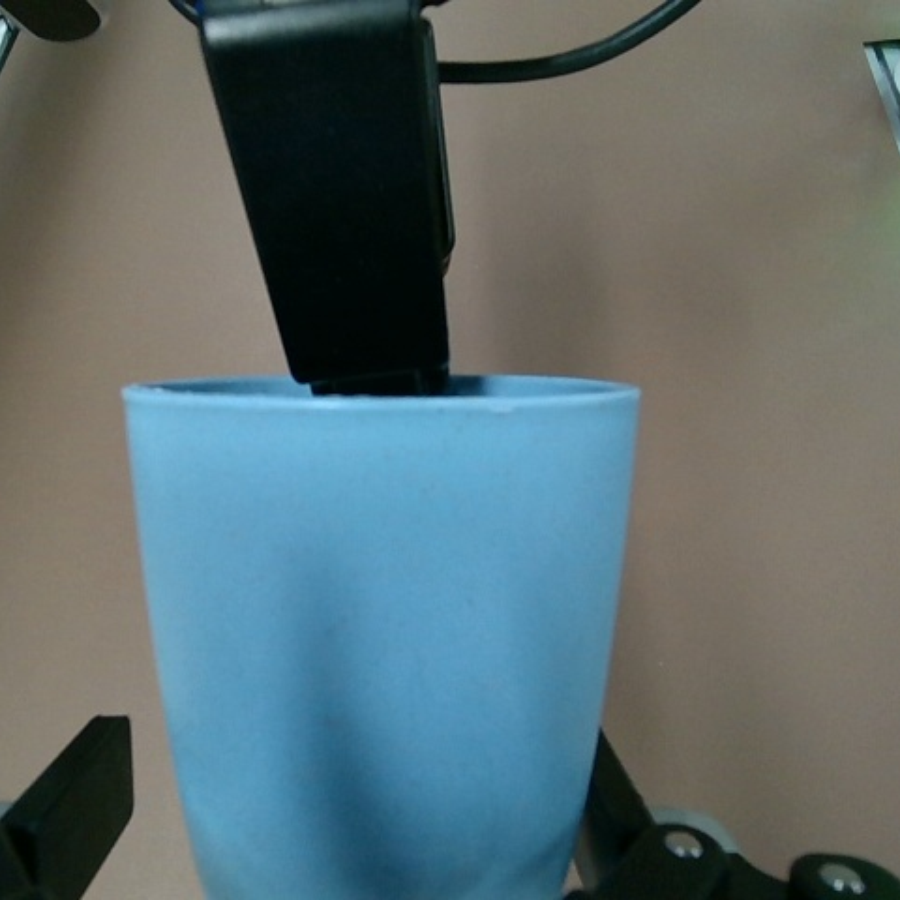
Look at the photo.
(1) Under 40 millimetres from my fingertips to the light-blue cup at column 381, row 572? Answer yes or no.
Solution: No.
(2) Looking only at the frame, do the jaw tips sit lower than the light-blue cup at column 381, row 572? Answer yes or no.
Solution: Yes.
